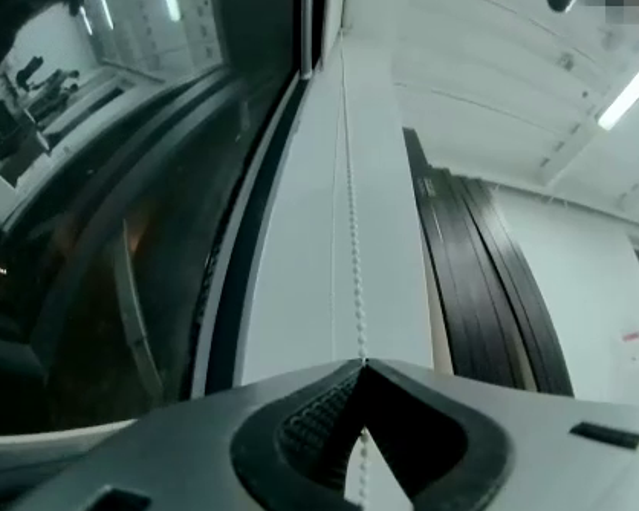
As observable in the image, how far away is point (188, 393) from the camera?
0.21 meters

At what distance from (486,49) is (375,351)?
6.078ft

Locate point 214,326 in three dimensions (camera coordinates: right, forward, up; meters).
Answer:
(-0.126, 0.266, -0.084)

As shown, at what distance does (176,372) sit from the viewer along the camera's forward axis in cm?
20.5

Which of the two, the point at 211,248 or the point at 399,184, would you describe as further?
the point at 399,184

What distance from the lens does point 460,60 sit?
3.401ft

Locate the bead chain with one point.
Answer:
(353, 234)

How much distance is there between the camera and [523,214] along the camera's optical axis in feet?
5.65

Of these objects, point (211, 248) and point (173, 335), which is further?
point (211, 248)

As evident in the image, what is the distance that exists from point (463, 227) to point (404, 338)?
445 millimetres

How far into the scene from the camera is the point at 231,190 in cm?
30.9

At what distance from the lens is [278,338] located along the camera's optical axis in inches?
11.58

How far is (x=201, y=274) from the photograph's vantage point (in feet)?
0.84

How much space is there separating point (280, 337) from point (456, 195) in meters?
0.64

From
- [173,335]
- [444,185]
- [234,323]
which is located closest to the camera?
[173,335]

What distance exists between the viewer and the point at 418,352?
11.04 inches

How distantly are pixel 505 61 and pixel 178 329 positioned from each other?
6.725 ft

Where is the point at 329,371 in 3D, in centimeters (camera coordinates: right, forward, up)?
(0.3, 9.4, -5.0)
